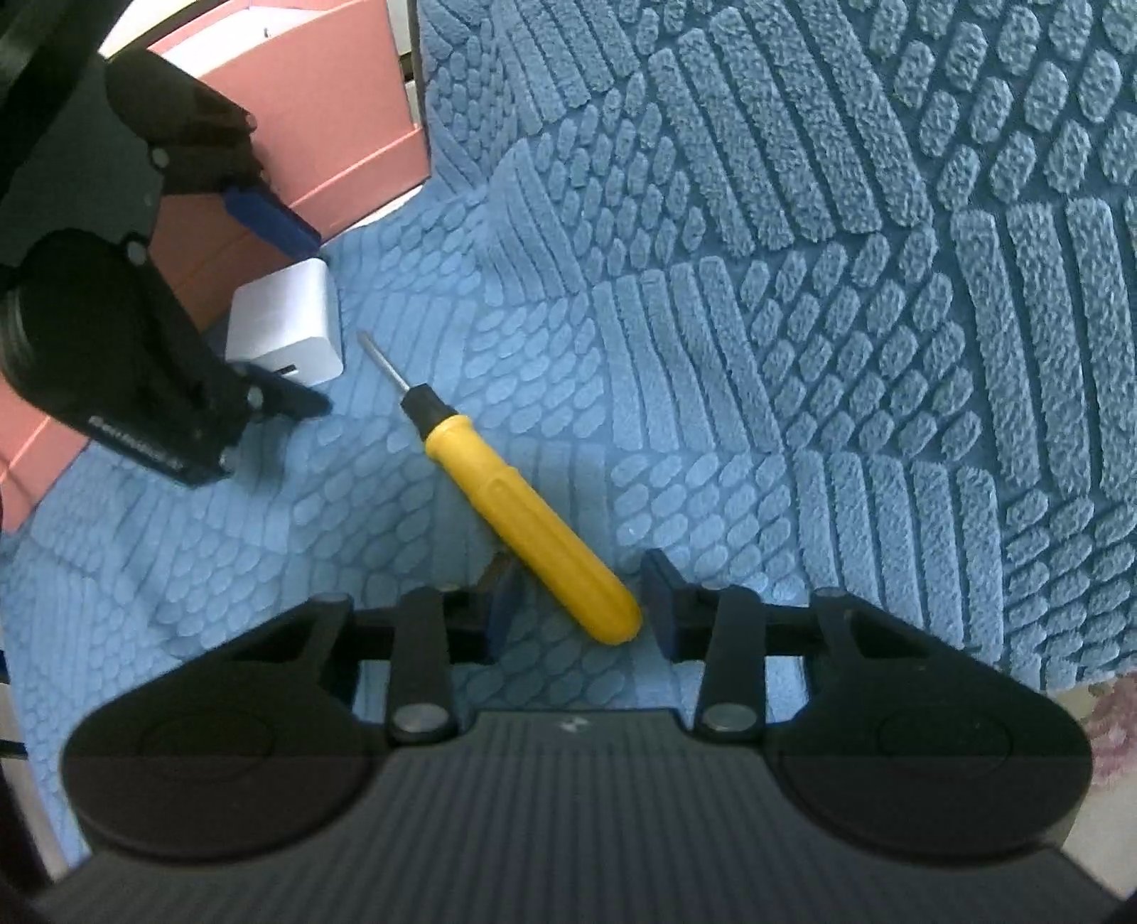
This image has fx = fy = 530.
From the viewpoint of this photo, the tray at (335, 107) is twenty centimetres away.
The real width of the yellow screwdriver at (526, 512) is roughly two centimetres.
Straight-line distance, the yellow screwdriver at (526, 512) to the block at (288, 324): twelve centimetres.
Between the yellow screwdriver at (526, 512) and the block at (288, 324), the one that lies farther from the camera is the block.
